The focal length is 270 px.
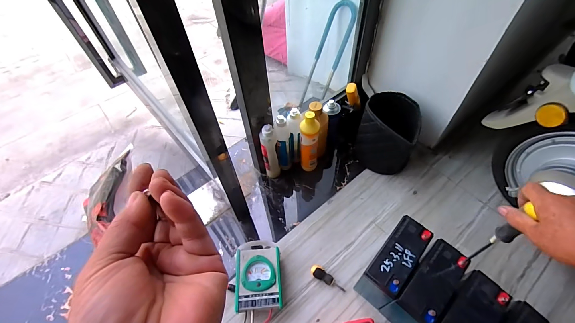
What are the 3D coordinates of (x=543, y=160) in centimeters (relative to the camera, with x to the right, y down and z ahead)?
(67.9, -0.3, 69.0)

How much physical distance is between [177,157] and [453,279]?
0.905 metres

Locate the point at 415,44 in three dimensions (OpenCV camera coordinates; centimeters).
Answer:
(39.0, -35.4, 79.6)

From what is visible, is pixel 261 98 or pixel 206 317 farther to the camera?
pixel 261 98

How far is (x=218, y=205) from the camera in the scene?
0.841 meters

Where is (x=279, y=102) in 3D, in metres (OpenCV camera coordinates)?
(-0.034, -0.246, 1.115)

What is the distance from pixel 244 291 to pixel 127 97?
1.239 metres

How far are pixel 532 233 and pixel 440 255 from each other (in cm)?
25.4

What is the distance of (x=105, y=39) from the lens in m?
1.091

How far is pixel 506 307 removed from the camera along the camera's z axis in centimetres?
50.4

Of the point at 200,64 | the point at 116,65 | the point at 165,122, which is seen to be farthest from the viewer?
the point at 200,64

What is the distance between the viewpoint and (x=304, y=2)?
1060 mm

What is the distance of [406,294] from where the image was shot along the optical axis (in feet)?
1.733

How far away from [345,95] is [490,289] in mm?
671

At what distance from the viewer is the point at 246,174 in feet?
3.009

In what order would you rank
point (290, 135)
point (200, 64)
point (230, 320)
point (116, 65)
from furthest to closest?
point (200, 64) > point (116, 65) > point (290, 135) > point (230, 320)

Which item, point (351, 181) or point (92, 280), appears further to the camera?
point (351, 181)

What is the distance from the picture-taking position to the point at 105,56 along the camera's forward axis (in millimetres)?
1109

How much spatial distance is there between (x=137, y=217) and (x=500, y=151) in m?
0.940

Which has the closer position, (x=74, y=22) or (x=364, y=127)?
(x=364, y=127)

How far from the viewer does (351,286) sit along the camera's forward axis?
690 mm

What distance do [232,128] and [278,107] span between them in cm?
21.2

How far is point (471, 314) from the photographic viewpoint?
0.502 meters
